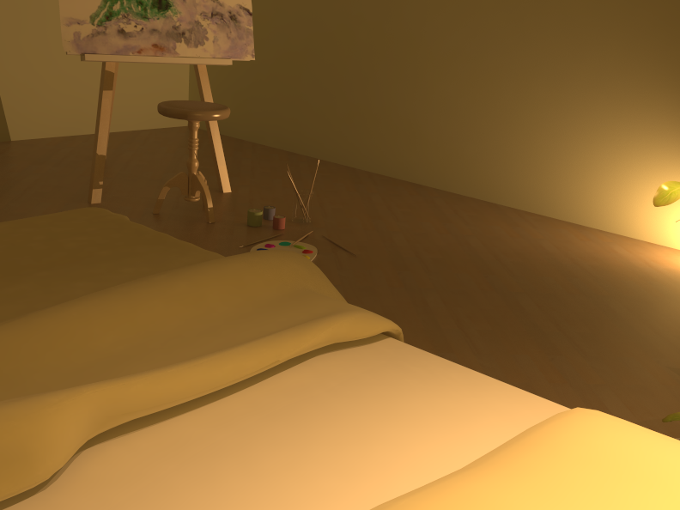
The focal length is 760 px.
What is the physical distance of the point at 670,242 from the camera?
4023mm

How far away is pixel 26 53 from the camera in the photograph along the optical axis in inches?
200

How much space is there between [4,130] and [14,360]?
424 cm

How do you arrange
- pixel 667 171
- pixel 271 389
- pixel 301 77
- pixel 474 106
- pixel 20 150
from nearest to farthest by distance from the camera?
pixel 271 389 < pixel 667 171 < pixel 474 106 < pixel 20 150 < pixel 301 77

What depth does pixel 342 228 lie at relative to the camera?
152 inches

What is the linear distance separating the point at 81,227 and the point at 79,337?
2.61ft

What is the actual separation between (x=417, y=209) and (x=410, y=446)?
312cm

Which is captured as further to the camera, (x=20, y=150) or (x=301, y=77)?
(x=301, y=77)

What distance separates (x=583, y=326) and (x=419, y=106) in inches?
92.9

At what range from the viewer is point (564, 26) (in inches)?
163

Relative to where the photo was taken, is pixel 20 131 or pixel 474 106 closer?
pixel 474 106

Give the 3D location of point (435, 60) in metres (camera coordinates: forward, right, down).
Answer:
(4.71, 0.60, -1.22)

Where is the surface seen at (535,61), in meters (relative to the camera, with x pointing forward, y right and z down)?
(4.30, 1.12, -1.11)

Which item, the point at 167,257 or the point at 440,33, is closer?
the point at 167,257

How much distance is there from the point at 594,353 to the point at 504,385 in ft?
4.11

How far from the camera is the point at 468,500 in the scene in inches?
36.2

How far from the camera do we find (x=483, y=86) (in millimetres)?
4537

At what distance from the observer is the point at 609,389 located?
241 cm

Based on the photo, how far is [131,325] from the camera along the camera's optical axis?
5.02 ft

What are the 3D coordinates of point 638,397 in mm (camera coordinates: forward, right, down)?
(2375, 937, 446)

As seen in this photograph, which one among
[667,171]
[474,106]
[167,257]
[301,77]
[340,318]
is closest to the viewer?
[340,318]

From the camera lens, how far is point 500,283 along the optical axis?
3269 mm

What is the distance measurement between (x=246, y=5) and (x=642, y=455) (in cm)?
372
